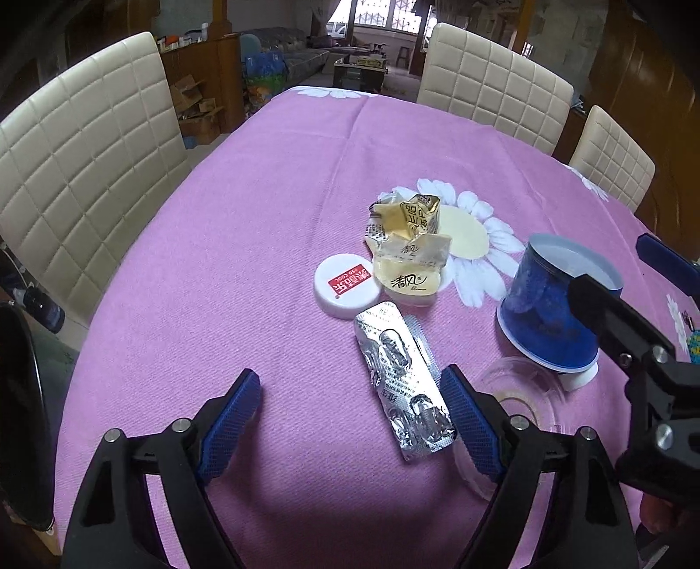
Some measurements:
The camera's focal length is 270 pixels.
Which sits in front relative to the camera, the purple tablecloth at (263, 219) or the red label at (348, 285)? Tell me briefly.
The red label.
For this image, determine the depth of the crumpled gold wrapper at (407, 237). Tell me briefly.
Depth: 15.4cm.
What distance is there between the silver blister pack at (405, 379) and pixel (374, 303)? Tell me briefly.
Somewhere around 4.9cm.
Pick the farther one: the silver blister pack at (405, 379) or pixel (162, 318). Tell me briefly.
Pixel (162, 318) sits farther back.
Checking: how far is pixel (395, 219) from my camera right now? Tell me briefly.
Estimated at 16.4cm.
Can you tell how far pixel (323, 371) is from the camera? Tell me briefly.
Approximately 13.3cm.
